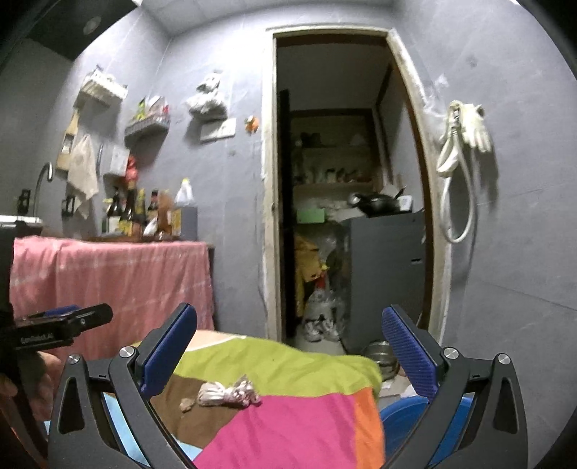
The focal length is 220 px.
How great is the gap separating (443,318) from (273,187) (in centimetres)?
89.8

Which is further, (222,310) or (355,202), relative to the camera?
(355,202)

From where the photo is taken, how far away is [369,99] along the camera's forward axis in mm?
1760

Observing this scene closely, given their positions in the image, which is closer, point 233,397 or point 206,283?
point 233,397

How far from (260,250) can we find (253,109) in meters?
0.609

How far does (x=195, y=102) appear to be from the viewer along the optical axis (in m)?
0.783

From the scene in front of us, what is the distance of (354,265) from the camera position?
112.7cm

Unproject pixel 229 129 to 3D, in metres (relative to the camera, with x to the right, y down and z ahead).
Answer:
(-0.245, -0.475, 0.847)

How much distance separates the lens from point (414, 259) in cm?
109.2

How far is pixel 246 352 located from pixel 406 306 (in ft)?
3.331

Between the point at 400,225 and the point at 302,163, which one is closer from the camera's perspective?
the point at 400,225

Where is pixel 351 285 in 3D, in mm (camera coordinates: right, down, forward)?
(347, 240, 1130)

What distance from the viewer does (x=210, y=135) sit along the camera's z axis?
0.857m

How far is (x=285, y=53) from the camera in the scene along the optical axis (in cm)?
112.4

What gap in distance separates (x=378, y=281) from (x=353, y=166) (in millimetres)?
1308

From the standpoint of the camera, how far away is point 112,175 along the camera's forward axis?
77.2 cm

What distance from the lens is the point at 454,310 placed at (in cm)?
70.3

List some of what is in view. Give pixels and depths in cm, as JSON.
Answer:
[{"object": "bench", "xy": [299, 429], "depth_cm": 20.1}]
